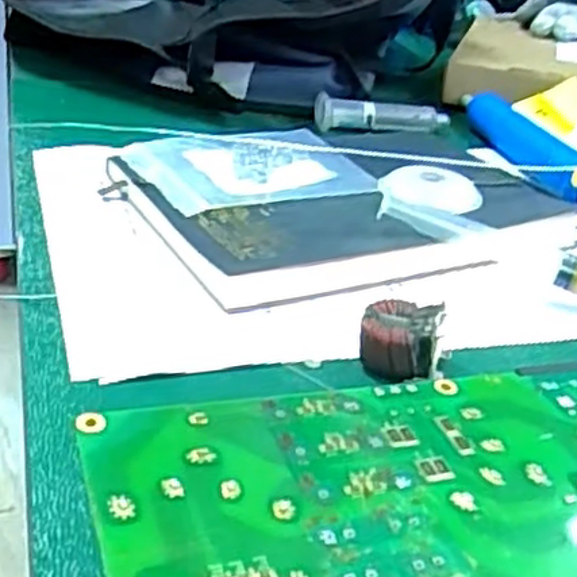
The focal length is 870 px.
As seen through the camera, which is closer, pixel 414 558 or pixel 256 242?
pixel 414 558

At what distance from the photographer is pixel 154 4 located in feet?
2.111

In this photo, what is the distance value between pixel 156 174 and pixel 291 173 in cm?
7.7

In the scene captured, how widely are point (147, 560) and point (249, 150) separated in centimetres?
30.7

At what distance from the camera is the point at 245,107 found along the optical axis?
1.914 ft

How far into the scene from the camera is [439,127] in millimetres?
593

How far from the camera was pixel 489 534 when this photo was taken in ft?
0.706

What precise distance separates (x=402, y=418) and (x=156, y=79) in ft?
1.341

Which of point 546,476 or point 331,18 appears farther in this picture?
point 331,18

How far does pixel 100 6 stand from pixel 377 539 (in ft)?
1.772

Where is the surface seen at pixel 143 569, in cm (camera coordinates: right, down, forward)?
(-3.1, 6.1, 19.0)

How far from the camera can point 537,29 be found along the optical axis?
2.467 ft

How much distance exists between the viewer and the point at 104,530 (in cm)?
19.9

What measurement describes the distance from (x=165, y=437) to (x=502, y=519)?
0.289 ft

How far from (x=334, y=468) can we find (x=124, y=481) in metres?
0.054

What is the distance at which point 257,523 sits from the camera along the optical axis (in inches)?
8.15

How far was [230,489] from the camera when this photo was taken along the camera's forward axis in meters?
0.214

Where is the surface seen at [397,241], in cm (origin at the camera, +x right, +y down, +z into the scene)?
(5.1, -2.2, 40.1)

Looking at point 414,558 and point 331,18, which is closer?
point 414,558

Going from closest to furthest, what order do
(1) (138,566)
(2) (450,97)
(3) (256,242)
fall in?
(1) (138,566) < (3) (256,242) < (2) (450,97)

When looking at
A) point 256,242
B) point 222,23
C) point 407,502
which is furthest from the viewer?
point 222,23

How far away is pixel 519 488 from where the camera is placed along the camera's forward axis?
0.233 metres

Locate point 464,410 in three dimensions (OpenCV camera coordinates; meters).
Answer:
(0.052, 0.036, 0.259)
